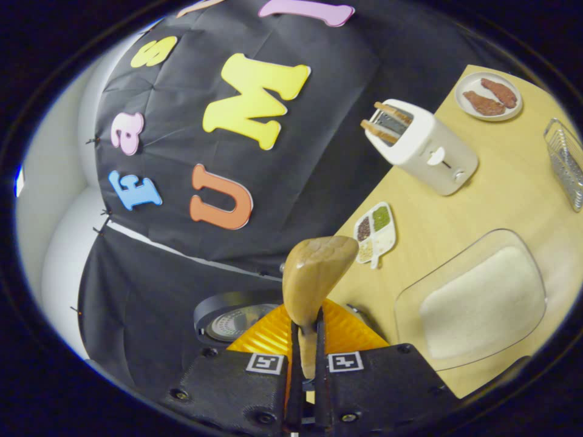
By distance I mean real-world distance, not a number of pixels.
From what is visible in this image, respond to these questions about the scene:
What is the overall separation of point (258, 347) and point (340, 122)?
0.638 metres

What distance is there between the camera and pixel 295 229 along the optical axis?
0.850m

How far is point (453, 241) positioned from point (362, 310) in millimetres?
310

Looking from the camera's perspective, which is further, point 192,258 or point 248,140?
point 192,258

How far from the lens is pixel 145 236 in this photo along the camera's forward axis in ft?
2.992

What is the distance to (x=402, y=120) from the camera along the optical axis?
0.890 ft

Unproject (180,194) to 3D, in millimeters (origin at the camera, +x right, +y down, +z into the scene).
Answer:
(-517, -128, 800)

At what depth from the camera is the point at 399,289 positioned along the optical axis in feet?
1.175

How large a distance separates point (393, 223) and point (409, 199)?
0.266 ft

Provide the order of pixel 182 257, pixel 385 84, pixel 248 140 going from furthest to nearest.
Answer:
pixel 182 257 → pixel 248 140 → pixel 385 84

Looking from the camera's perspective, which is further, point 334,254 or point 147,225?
point 147,225

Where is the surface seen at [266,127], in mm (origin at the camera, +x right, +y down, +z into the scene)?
(-88, -345, 583)

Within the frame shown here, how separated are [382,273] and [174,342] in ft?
4.339

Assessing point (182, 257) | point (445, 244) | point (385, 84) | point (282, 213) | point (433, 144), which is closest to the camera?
point (433, 144)

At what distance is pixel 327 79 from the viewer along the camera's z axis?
1.427ft

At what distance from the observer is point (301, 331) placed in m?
0.104

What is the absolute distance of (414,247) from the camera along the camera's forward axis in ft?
1.202

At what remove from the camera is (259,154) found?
0.654 meters

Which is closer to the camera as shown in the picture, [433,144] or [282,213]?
[433,144]

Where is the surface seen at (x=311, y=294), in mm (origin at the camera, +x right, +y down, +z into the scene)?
(10, 44, 92)

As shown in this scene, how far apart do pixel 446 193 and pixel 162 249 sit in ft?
3.978

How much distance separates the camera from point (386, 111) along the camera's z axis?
0.305 meters

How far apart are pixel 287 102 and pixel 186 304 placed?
1236mm
